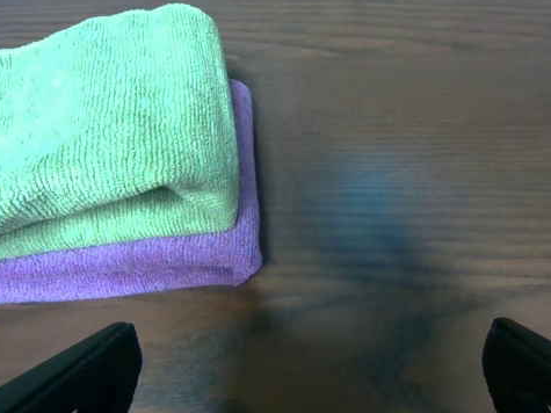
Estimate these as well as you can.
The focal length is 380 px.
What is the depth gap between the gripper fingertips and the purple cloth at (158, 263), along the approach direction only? 2.7in
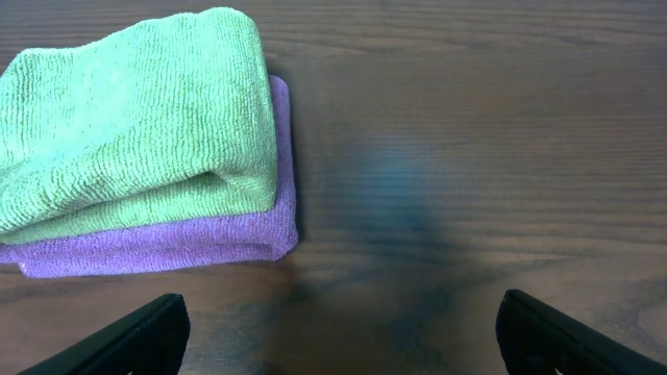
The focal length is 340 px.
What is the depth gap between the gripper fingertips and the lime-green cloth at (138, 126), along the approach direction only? 2.4in
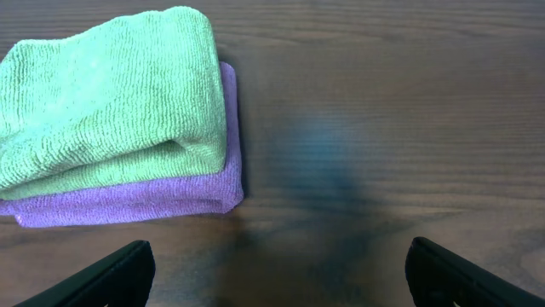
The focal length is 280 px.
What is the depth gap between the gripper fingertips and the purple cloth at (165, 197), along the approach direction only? 2.7in
